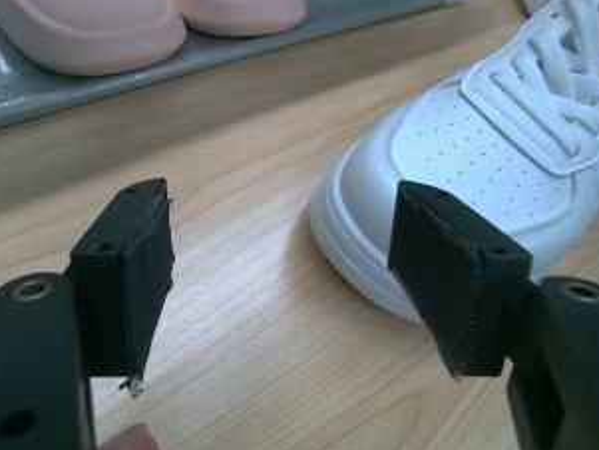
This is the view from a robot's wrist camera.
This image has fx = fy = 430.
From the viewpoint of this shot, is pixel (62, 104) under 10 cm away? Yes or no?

No.

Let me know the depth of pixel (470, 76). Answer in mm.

199

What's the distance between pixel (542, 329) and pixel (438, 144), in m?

0.116

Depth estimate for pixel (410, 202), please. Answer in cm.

10.5

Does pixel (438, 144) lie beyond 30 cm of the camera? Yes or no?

No.

